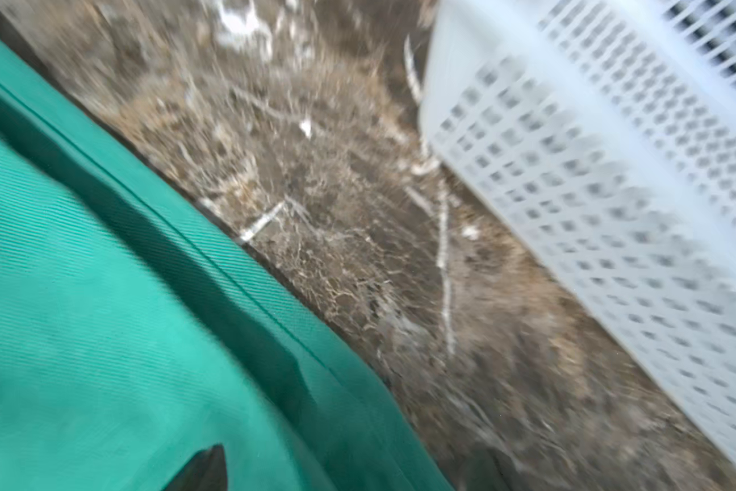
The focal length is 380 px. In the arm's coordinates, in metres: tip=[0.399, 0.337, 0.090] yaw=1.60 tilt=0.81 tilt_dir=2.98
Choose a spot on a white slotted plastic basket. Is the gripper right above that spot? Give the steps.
White slotted plastic basket: at (660, 90)
Where the gripper would land: (314, 432)
Gap right in the picture ≈ 0.222 m
Gap up in the picture ≈ 0.188 m
Picture right, in the arm's axes = (cos(yaw), sin(yaw)) = (cos(1.60), sin(1.60)) = (-0.029, 1.000)
Picture up, in the arm's axes = (-sin(yaw), cos(yaw)) = (-1.000, -0.029)
Move = gap right × picture right + gap up × picture up = 0.222 × (-0.029, 1.000) + 0.188 × (-1.000, -0.029) = (-0.194, 0.217) m
New position = tip + move = (0.399, 0.337) + (-0.194, 0.217) = (0.205, 0.554) m
Distance to move = √((-0.194)² + 0.217²) = 0.291 m
Lined up (within 0.02 m)? 0.291 ≥ 0.02, so no
